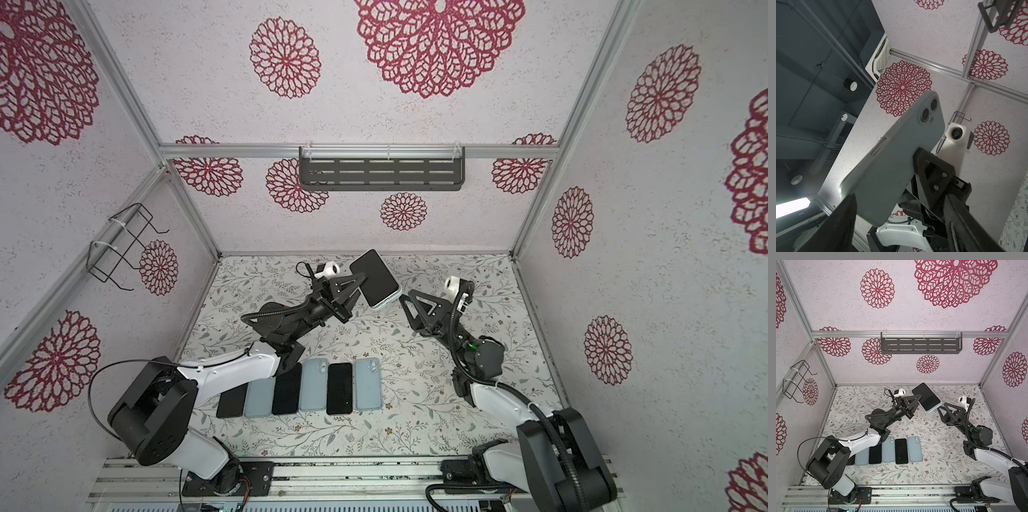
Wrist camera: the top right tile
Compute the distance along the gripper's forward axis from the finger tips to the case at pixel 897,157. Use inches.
Approximately 2.3 in.

